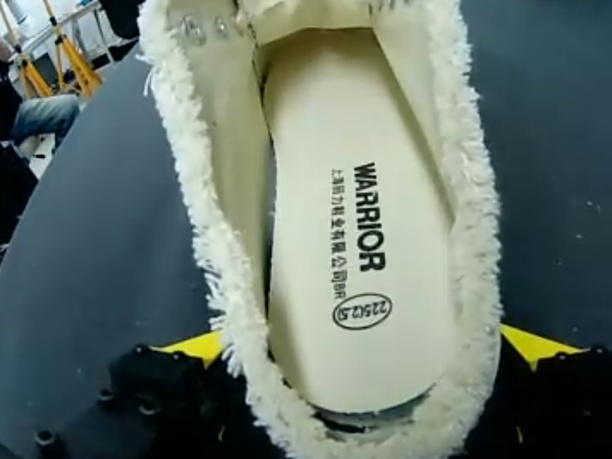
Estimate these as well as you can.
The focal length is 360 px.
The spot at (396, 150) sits one hundred fifteen millimetres from the camera.
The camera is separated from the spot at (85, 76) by two thousand two hundred fifty-nine millimetres.
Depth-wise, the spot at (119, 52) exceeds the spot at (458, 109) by two thousand six hundred one millimetres.
